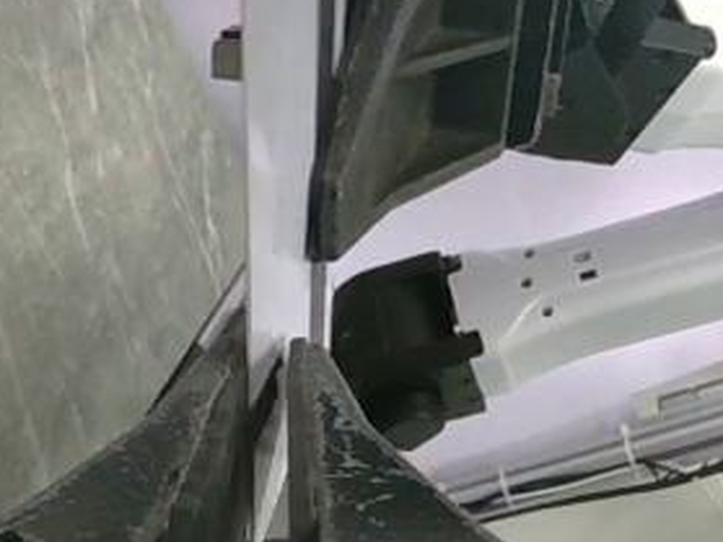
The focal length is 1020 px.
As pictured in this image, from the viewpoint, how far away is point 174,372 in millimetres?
538

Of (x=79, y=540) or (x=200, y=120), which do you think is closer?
(x=79, y=540)

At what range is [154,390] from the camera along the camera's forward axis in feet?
1.68

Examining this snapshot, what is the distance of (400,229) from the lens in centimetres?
83.1

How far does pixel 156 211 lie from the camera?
1.928 ft

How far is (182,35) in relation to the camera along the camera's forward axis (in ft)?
2.57

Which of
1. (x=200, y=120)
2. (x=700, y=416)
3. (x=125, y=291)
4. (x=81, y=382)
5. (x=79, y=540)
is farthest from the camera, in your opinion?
(x=700, y=416)

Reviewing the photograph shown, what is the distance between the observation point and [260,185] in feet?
0.44

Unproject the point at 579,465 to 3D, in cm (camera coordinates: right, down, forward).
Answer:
(18.0, 16.1, 85.7)

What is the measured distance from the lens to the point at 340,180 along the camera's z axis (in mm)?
151

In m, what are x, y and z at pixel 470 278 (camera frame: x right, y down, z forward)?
(0.054, 0.004, 0.510)

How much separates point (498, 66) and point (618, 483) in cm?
69.9

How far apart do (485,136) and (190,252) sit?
0.42 m

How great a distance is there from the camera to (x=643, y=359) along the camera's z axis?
845 mm

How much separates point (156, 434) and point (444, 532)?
0.130ft

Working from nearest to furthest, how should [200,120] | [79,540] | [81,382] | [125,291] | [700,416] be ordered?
[79,540], [81,382], [125,291], [200,120], [700,416]

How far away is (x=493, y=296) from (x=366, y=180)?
0.34 meters

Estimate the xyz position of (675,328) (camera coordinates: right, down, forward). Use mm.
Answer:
(151, 27, 499)

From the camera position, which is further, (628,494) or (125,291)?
(628,494)

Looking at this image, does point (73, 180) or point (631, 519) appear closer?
point (73, 180)

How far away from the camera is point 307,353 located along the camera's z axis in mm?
142

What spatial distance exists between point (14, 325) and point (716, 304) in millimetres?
320

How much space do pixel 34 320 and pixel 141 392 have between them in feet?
0.27
